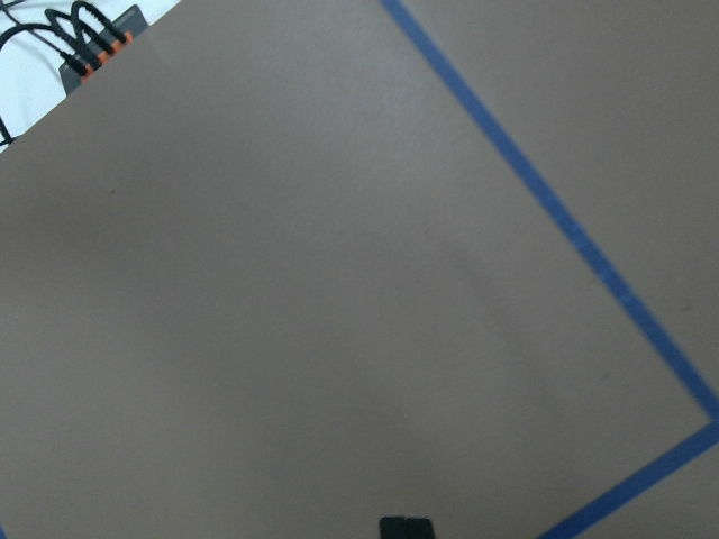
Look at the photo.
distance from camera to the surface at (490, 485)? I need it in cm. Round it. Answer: 28 centimeters
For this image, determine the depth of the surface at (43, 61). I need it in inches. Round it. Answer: 19 inches
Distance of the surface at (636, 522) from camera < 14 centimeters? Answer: no
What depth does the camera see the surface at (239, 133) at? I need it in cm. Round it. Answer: 33 centimeters
